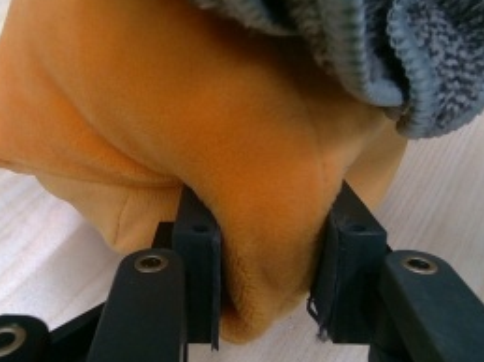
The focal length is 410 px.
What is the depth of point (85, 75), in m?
0.099
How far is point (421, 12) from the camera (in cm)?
7.4
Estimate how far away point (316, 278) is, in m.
0.089
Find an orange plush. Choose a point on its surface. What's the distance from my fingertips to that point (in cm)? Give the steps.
Where the fingertips would meet: at (260, 207), depth ~ 11.4 cm
Orange plush: at (144, 101), depth ~ 7.9 cm
Forward = object depth - fingertip depth = 7.9 - 11.4 = -3.5 cm
Right of the fingertips ~ -2.5 cm
Down from the fingertips ~ -2.3 cm
Straight-line distance = sqrt(forward**2 + right**2 + down**2) = sqrt((-3.5)**2 + (-2.5)**2 + (-2.3)**2) = 4.9 cm
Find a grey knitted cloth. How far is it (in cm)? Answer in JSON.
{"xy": [436, 32], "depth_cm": 7.6}
